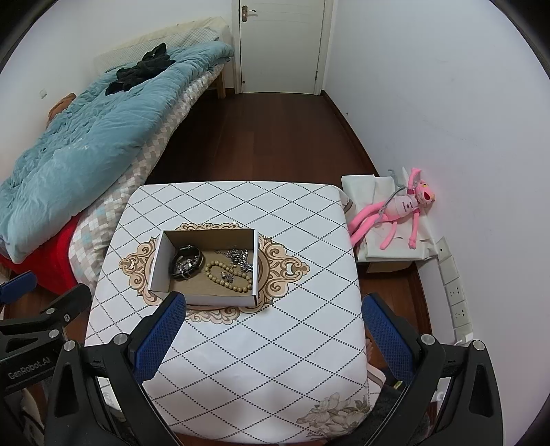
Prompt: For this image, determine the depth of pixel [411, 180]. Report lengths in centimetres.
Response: It's 72.4 centimetres away.

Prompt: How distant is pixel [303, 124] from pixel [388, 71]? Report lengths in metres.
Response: Around 0.873 metres.

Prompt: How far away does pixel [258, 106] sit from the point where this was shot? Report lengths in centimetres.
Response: It's about 173.2 centimetres away.

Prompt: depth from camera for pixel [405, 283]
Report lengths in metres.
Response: I'd say 0.840 metres.

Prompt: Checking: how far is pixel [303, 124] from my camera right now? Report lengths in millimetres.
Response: 1554 millimetres from the camera.

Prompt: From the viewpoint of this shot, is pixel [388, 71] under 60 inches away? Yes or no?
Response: Yes.

